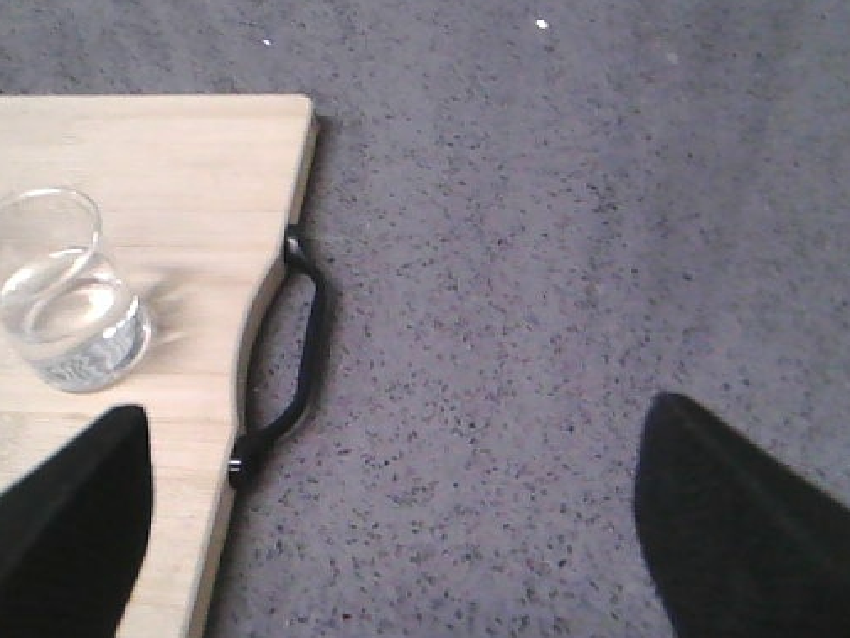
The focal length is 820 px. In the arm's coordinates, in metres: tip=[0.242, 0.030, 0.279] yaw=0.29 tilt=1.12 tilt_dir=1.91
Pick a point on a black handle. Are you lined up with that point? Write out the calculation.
Black handle: pixel (255, 445)
Going straight down, the gripper lands: below the image
Error right in the image ≈ -0.069 m
Error up in the image ≈ 0.087 m
Image right, in the arm's axes = (cos(yaw), sin(yaw)) = (cos(0.29), sin(0.29)) = (0.958, 0.286)
Image up, in the arm's axes = (-sin(yaw), cos(yaw)) = (-0.286, 0.958)
Move = error right × image right + error up × image up = -0.069 × (0.958, 0.286) + 0.087 × (-0.286, 0.958) = (-0.091, 0.064) m
Goal = tip + move = (0.242, 0.030) + (-0.091, 0.064) = (0.151, 0.094) m
Length of the move = √((-0.091)² + 0.064²) = 0.111 m
Lined up (within 0.02 m)? 0.111 ≥ 0.02, so no
